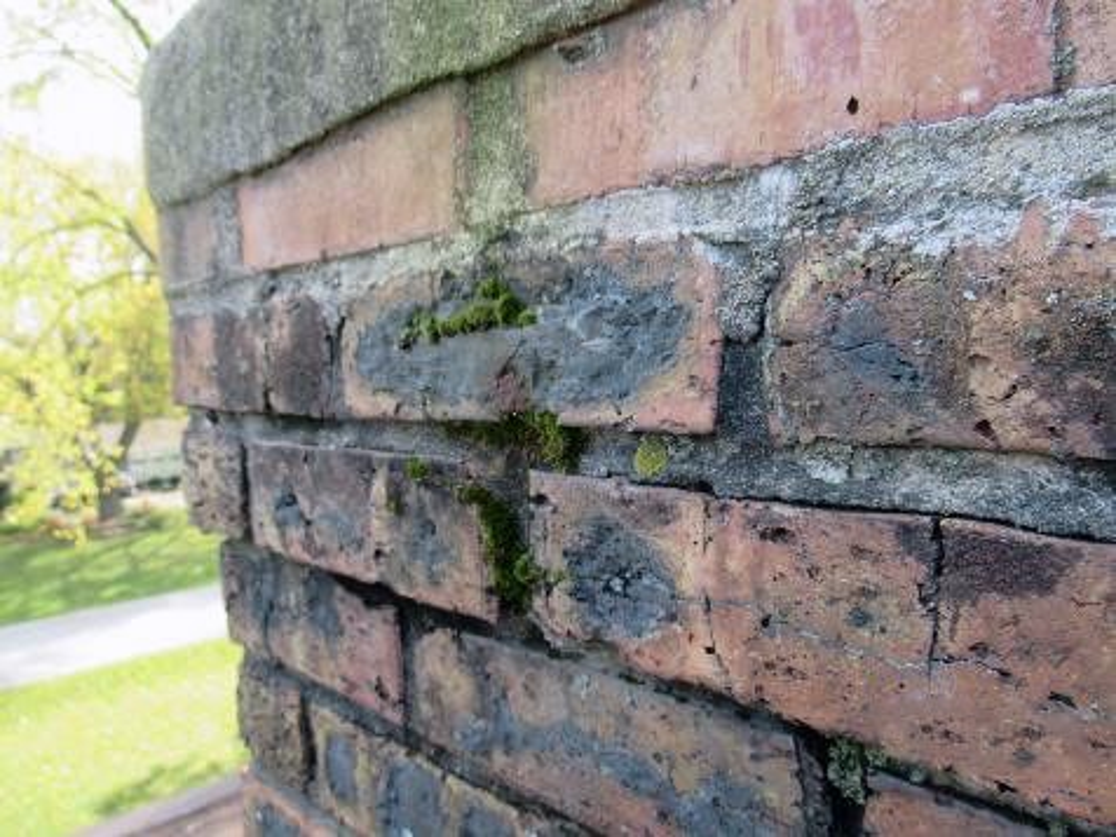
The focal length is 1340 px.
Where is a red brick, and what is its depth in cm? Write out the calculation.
Pixel: (603, 744)
Edges: (416, 683), (800, 810)
Size in the image = √((800 - 416)² + (810 - 683)²) = 404 px
Actual size ≈ 17.0 cm
Distance = focal length × actual size / size in the image = 1340 × 17.0 / 404 = 56.4 cm
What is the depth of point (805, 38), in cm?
47.7
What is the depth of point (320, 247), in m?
0.690
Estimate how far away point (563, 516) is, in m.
0.564
